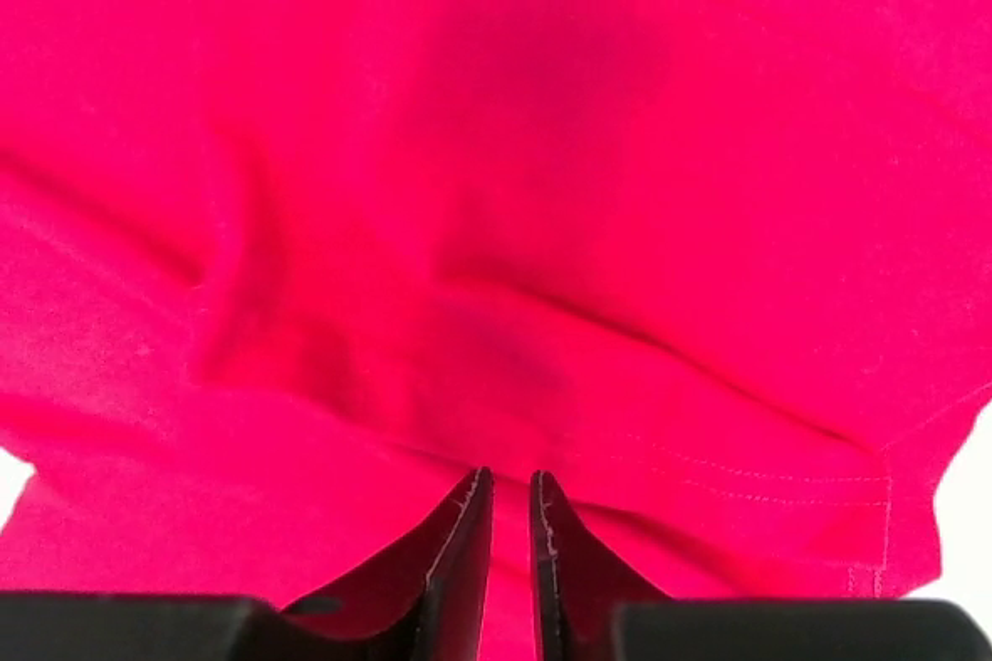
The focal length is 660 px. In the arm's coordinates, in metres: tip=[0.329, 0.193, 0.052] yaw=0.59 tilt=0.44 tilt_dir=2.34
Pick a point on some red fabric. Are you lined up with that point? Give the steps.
Red fabric: pixel (714, 260)
Spot straight below the gripper: (523, 425)
Error right in the picture ≈ 0.046 m
Error up in the picture ≈ 0.045 m
Picture right, in the arm's axes = (cos(yaw), sin(yaw)) = (cos(0.59), sin(0.59)) = (0.831, 0.556)
Picture up, in the arm's axes = (-sin(yaw), cos(yaw)) = (-0.556, 0.831)
Move = error right × picture right + error up × picture up = 0.046 × (0.831, 0.556) + 0.045 × (-0.556, 0.831) = (0.013, 0.063) m
Target = tip + move = (0.329, 0.193) + (0.013, 0.063) = (0.342, 0.256) m
Length of the move = √(0.013² + 0.063²) = 0.064 m
Lined up (within 0.02 m)? 0.064 ≥ 0.02, so no
